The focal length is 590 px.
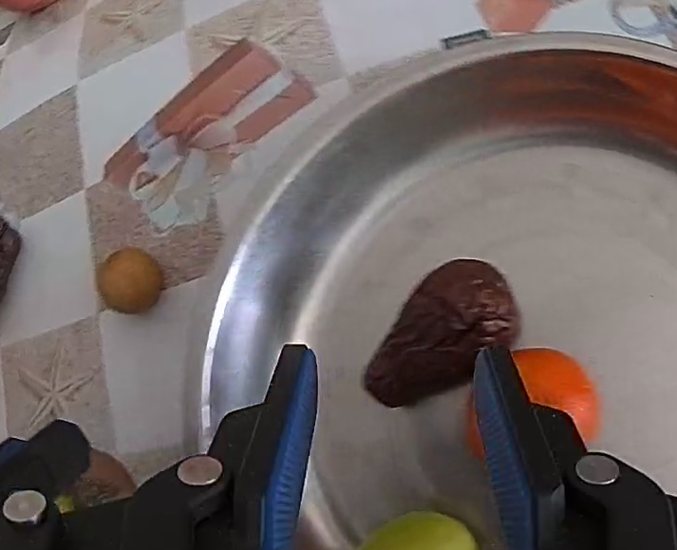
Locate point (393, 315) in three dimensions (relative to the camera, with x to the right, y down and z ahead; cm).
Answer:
(1.9, 1.4, 19.7)

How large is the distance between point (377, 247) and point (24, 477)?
13.8 cm

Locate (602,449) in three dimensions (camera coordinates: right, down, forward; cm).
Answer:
(8.2, 5.8, 16.7)

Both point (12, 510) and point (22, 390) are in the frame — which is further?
point (22, 390)

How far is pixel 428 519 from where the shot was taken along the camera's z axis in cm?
15.7

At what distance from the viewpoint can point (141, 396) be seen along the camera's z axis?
217mm

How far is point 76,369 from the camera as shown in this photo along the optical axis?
9.02 inches

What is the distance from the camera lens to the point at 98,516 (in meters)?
0.081

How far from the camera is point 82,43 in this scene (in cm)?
27.6

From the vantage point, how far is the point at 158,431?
0.211m

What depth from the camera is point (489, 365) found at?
107mm

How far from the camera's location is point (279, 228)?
0.626ft

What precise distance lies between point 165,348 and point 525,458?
168 millimetres

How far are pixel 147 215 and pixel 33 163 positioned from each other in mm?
85

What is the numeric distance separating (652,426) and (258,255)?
140mm

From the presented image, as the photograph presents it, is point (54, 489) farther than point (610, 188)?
No

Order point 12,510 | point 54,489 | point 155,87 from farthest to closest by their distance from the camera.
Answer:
point 155,87 > point 54,489 > point 12,510
